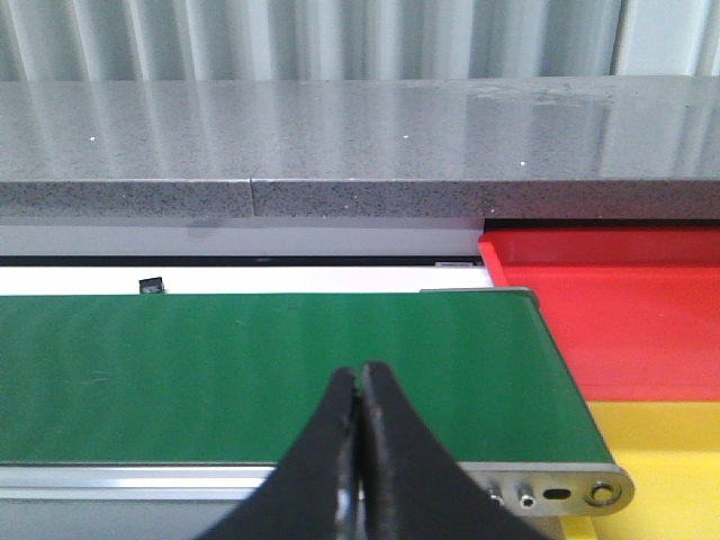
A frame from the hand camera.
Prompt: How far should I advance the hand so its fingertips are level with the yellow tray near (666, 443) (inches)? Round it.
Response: To be level with the yellow tray near (666, 443), the gripper must still advance 7 in.

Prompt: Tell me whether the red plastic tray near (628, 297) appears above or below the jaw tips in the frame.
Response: In the frame, the red plastic tray near (628, 297) is above the jaw tips.

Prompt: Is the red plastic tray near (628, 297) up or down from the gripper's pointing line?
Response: For pointing at the red plastic tray near (628, 297), the required vertical shift in the gripper's frame is down.

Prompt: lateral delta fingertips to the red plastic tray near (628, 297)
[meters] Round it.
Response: The horizontal offset in the image from the tool tip to the red plastic tray near (628, 297) is 0.23 m right.

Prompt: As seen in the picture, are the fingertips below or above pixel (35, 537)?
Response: The fingertips appear above pixel (35, 537) in the picture.

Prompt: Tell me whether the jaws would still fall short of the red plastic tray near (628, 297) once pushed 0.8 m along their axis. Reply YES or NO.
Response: NO

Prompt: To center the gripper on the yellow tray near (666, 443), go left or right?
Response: In this image, the yellow tray near (666, 443) sits on the gripper's right.

